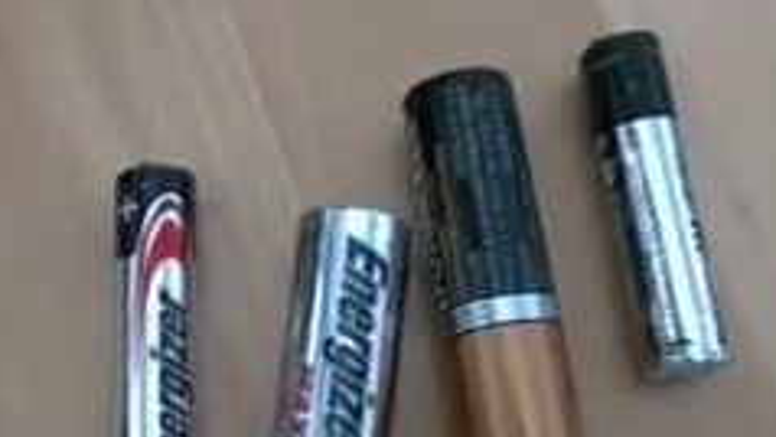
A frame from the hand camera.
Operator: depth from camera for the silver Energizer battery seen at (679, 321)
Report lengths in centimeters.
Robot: 12.2 cm
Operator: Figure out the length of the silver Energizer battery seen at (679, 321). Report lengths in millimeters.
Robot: 42 mm
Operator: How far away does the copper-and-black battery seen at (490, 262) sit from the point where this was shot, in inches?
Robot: 4.8 in
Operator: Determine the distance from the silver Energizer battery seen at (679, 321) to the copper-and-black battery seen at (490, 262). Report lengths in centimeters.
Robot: 2.3 cm
